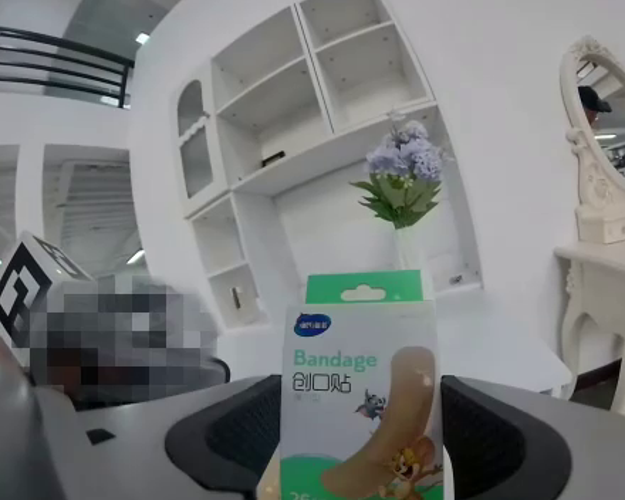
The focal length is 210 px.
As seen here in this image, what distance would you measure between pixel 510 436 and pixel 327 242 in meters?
0.842

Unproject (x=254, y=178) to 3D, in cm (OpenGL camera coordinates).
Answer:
(-19.3, 23.4, -71.2)

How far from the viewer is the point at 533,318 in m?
0.516

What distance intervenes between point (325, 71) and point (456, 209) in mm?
625

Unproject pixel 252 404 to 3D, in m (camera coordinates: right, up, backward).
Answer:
(-0.030, -0.067, -0.084)

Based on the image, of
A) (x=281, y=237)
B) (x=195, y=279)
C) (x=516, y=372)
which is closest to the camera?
(x=516, y=372)

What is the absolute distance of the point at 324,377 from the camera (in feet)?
0.315

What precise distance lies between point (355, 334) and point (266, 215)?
83.0cm

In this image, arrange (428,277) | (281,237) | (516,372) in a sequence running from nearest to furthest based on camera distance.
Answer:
(516,372) < (428,277) < (281,237)

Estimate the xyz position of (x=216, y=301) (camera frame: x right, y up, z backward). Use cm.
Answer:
(-39.6, -20.2, -86.5)

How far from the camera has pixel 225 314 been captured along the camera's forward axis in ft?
2.831

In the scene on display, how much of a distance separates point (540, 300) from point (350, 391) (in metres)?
0.922

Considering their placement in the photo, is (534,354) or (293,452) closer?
(293,452)

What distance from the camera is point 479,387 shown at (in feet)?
0.218

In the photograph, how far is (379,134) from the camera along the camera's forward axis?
1.906ft

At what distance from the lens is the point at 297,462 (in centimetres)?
8.5

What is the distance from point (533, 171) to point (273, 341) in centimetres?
105.1

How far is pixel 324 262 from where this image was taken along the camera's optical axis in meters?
0.886

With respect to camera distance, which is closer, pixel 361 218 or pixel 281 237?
pixel 361 218

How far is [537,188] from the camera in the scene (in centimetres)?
48.8

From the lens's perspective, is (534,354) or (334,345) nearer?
(334,345)

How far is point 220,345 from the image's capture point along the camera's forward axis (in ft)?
2.374

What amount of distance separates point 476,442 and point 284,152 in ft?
3.302
